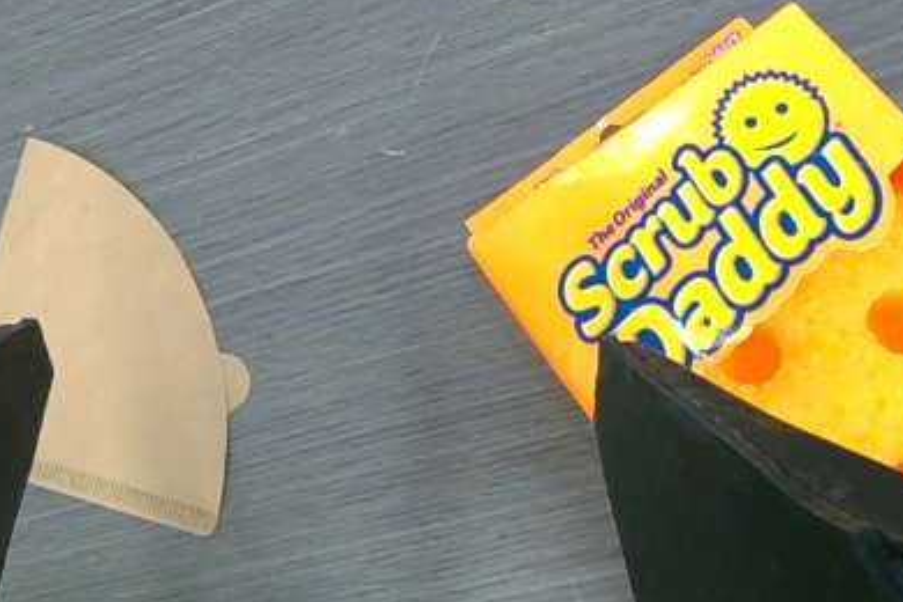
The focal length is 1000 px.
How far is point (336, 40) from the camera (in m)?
0.342
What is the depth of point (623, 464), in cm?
13.4
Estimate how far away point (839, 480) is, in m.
0.089
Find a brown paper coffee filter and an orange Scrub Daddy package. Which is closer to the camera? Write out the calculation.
Brown paper coffee filter: at (91, 272), depth: about 35.3 cm
Orange Scrub Daddy package: at (753, 230), depth: about 24.3 cm
Depths: 24.3 < 35.3
Answer: orange Scrub Daddy package
